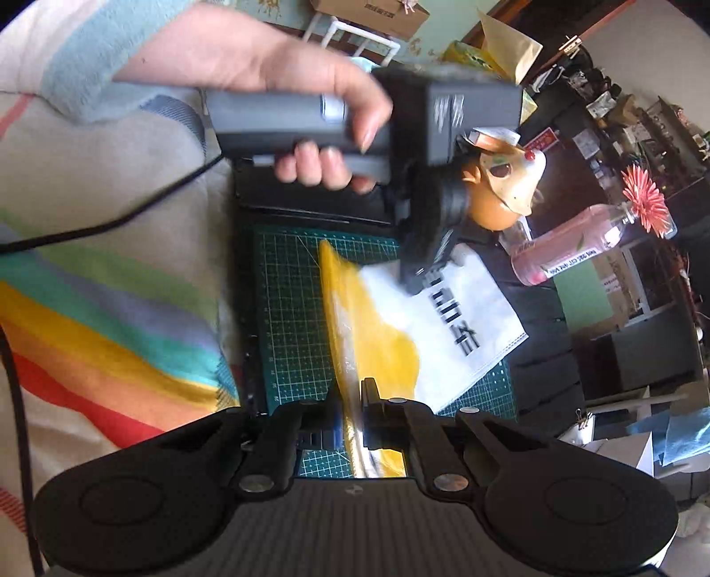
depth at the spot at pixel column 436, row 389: 331 millimeters
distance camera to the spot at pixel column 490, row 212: 373 millimeters
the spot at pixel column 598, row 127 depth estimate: 1302 millimeters
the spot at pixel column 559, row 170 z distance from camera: 1602 millimeters
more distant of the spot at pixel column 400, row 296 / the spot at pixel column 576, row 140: The spot at pixel column 576, row 140
